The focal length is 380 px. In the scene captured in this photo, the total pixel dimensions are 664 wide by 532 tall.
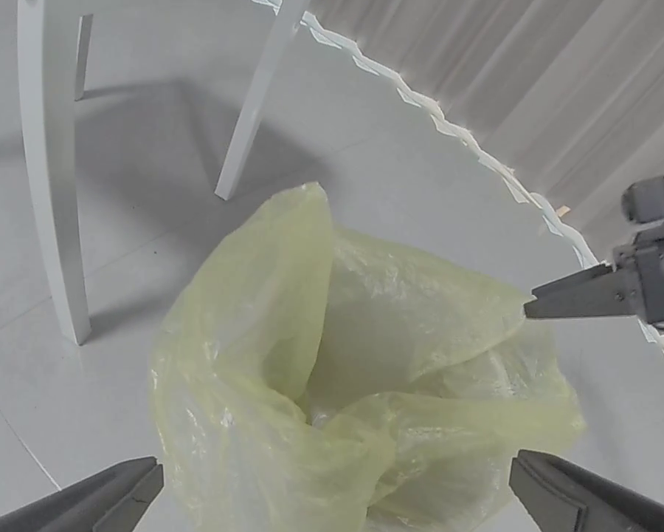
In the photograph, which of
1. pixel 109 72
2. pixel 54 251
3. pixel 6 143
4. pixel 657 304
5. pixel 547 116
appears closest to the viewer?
pixel 657 304

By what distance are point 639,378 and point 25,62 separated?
147.4 centimetres

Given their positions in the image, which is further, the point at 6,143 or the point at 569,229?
the point at 569,229

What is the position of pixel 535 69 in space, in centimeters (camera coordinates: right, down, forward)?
(69.5, -67.1, 112.6)

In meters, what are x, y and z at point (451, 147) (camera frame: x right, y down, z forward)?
(0.415, -0.413, 1.270)

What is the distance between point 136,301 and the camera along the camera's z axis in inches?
17.79

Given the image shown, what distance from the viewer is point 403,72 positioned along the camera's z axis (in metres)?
1.393

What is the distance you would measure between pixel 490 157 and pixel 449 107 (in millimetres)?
238

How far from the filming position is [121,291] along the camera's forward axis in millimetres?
450

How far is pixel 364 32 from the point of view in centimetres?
138.5

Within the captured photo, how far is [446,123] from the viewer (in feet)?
4.451

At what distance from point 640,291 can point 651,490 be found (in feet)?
3.084

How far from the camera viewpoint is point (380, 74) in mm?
1419

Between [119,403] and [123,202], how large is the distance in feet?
1.009

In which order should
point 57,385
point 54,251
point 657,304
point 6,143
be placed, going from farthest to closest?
point 6,143
point 57,385
point 54,251
point 657,304

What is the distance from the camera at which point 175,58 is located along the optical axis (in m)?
0.845

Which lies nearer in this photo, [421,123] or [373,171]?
[373,171]

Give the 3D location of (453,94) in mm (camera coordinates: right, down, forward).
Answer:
(455, -643, 1328)

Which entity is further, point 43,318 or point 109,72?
point 109,72

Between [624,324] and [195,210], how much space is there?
1417 mm

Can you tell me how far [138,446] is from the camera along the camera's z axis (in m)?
0.354

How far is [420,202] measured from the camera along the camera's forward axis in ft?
3.040

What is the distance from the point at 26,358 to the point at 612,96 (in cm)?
158.6
